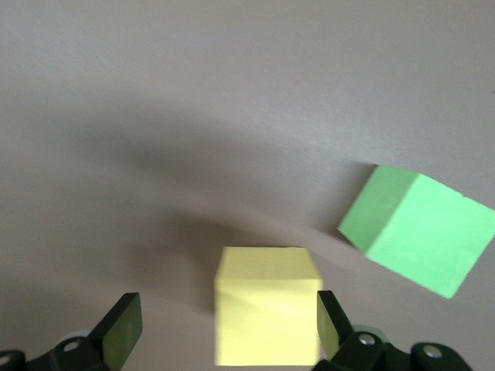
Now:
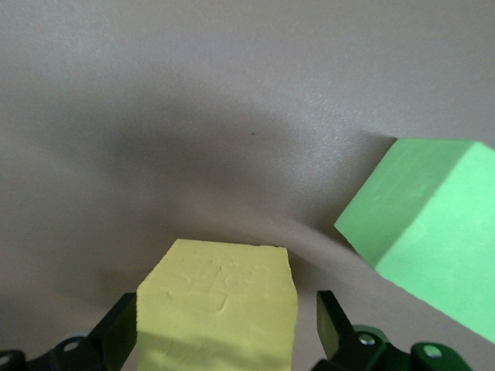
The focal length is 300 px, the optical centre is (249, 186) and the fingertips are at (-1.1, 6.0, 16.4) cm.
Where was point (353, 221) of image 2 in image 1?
[351, 225]
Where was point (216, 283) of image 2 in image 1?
[264, 274]
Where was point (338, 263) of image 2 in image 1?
[342, 256]
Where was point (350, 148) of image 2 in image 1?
[342, 172]
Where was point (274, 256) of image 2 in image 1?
[298, 253]
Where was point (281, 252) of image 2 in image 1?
[302, 251]
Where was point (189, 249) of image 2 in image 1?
[239, 253]
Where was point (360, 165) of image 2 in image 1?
[352, 185]
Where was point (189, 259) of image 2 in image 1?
[242, 259]
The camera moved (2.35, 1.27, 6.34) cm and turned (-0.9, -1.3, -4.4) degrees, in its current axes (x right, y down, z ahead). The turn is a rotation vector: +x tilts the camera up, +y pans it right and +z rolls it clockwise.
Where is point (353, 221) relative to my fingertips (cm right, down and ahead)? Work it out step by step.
Match in image 1: (351, 225)
Lens distortion: small
Corrected for the turn = (351, 225) rotated by (0.9, 1.3, 4.4) degrees = (355, 229)
Shift in y = 229 - 221 = 8 px, too small to triangulate
Depth ~ 14.6 cm
Right of the camera = (x - centre x) * depth / focal length = (353 - 249) * 14.6 / 300 = 5.1 cm
Down from the camera = (y - centre y) * depth / focal length = (221 - 186) * 14.6 / 300 = 1.7 cm
Offset = (right, down, depth) - fingertips = (5.1, 1.7, 14.6) - (-1.1, 6.0, 16.4) = (6.2, -4.3, -1.8) cm
Between the fingers? no
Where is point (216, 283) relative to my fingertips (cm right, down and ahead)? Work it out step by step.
Match in image 1: (264, 274)
Lens distortion: small
Corrected for the turn = (264, 274) rotated by (0.9, 1.3, 4.4) degrees = (264, 270)
Shift in x = 264 - 216 = 48 px
Pixels from centre = 264 - 249 = 15 px
Depth = (focal length * move right - pixels from centre * move ahead) / shift = (300 * 2.35 - 15 * 6.34) / 48 = (705 - 95.1) / 48 = 609.9 / 48 = 12.7 cm
Right of the camera = (x - centre x) * depth / focal length = (216 - 249) * 12.7 / 300 = -1.4 cm
Down from the camera = (y - centre y) * depth / focal length = (283 - 186) * 12.7 / 300 = 4.1 cm
Offset = (right, down, depth) - fingertips = (-1.4, 4.1, 12.7) - (-1.1, 6.0, 16.4) = (-0.3, -1.9, -3.7) cm
Between the fingers? no
